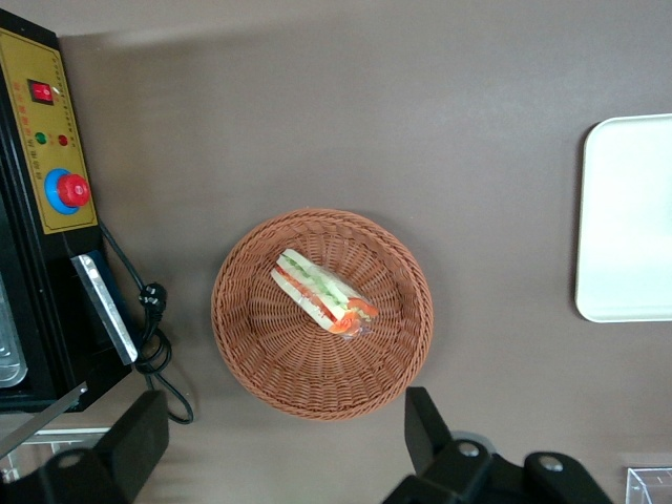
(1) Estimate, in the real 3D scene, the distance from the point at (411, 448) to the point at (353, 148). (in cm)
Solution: Roughly 45.6 cm.
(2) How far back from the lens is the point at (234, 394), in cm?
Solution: I'd estimate 63.4 cm.
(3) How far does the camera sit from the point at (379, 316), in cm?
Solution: Depth: 57.3 cm.
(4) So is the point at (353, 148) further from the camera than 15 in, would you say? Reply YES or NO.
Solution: YES
